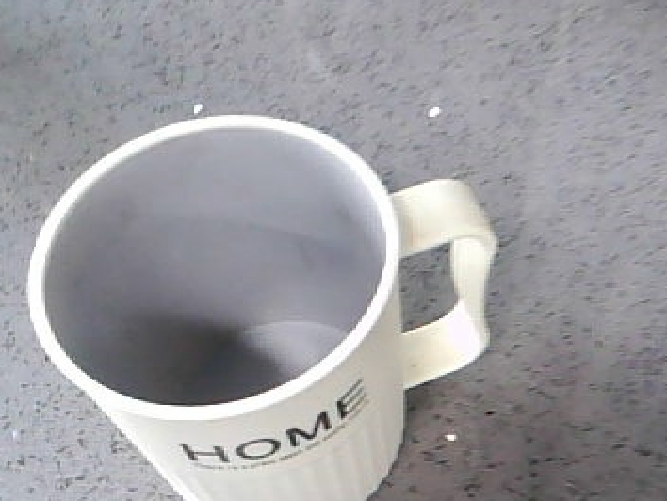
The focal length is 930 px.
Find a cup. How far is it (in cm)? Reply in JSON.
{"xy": [211, 287], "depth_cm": 27.7}
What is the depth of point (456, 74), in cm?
36.6
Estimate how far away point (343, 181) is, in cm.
23.2
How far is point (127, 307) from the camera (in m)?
0.243
